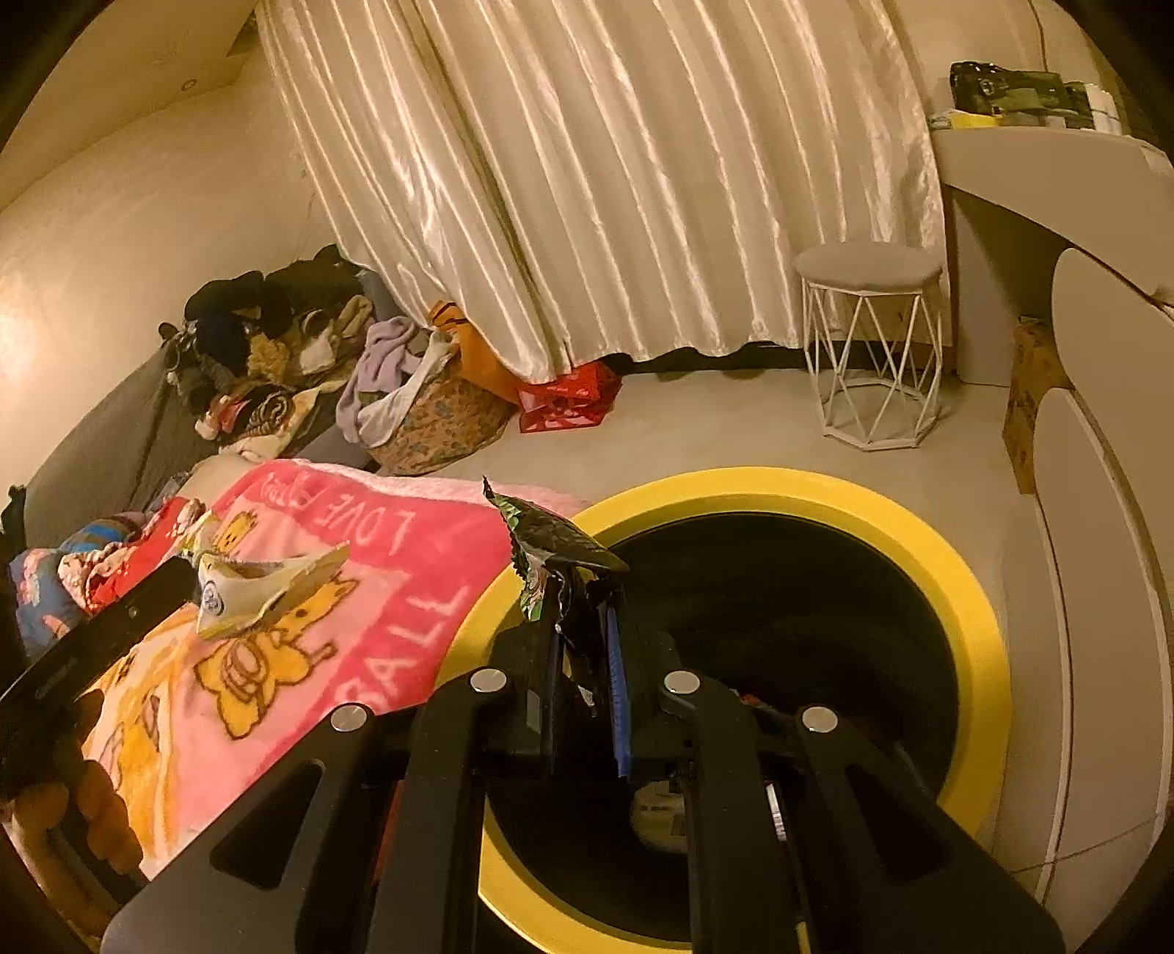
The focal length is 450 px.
Q: Using clock directions with 12 straight ahead, is the laundry basket @ (797, 588) nearer 9 o'clock or 3 o'clock for someone in front of the camera facing it?
A: 9 o'clock
Q: If the photo were flipped vertically, which side would the laundry basket @ (797, 588) be on, right or left?
A: right
